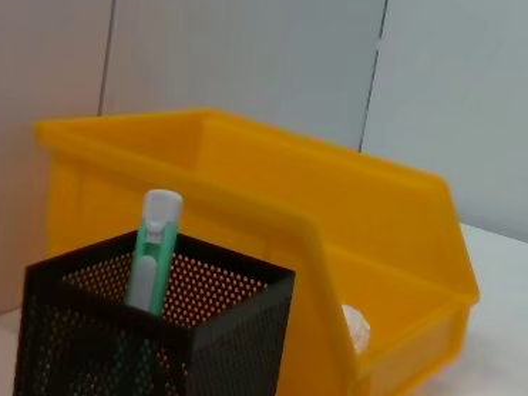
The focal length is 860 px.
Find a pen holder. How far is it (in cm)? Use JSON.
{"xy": [151, 356], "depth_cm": 28.6}
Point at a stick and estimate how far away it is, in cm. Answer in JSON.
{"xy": [154, 249], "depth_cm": 35.0}
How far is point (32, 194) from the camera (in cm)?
50.0
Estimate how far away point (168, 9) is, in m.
0.572
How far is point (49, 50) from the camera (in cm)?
48.9
